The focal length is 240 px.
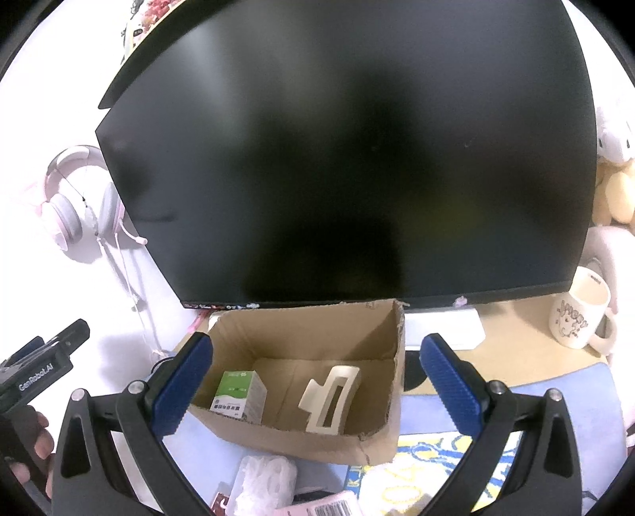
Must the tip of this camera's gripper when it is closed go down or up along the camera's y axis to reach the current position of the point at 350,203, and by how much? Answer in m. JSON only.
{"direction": "up", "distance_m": 0.090}

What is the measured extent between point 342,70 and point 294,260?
0.194m

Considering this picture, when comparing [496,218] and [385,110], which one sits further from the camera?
[496,218]

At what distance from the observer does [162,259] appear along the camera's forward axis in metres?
0.339

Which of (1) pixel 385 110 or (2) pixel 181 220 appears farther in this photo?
(2) pixel 181 220

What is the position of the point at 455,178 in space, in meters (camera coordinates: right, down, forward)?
(0.114, -0.070, 0.168)

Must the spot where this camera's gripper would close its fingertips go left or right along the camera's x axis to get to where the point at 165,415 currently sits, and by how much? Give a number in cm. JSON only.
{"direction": "left", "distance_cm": 5.0}

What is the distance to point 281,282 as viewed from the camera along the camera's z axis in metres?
0.291

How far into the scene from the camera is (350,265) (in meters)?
0.250

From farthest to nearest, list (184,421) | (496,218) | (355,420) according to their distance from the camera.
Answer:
(184,421) → (355,420) → (496,218)

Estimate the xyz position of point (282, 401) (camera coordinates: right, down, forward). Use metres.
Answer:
(-0.045, 0.181, 0.286)

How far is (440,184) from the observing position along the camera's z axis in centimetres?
17.5

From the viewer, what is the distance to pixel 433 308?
10.93 inches

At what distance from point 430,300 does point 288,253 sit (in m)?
0.164

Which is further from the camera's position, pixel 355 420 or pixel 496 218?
pixel 355 420

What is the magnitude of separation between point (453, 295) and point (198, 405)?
0.321 meters

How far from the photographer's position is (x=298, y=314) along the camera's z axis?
0.953 feet

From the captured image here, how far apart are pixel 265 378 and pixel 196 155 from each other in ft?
1.005

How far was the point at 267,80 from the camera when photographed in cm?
15.7

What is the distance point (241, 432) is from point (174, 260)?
0.264m

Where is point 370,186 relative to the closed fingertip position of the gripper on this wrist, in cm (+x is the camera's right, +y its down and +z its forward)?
(4.5, -10.2, 6.5)

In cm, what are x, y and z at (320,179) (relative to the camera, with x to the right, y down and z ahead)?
(0.4, -7.3, 20.3)

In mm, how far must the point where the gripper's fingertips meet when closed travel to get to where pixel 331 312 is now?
150

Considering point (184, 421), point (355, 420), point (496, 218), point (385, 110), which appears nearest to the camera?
point (385, 110)

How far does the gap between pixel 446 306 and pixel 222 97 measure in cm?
31.4

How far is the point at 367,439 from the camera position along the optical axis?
0.426 feet

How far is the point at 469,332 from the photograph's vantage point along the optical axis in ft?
0.846
